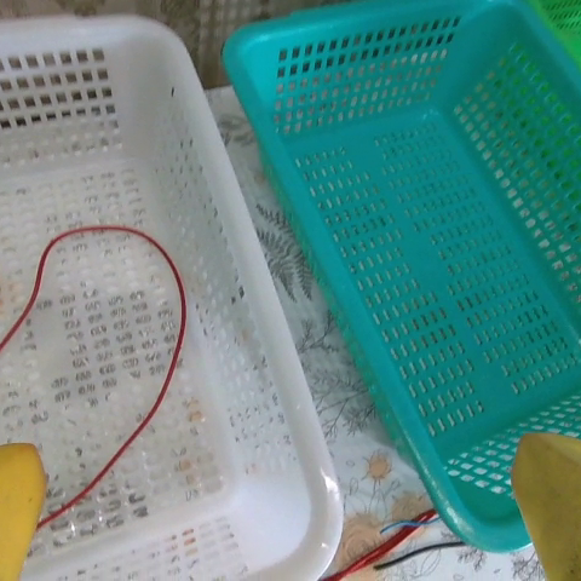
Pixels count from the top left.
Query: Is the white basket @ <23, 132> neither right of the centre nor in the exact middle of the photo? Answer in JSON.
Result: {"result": "yes"}
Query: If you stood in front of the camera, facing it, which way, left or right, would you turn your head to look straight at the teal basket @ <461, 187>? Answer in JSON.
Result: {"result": "left"}
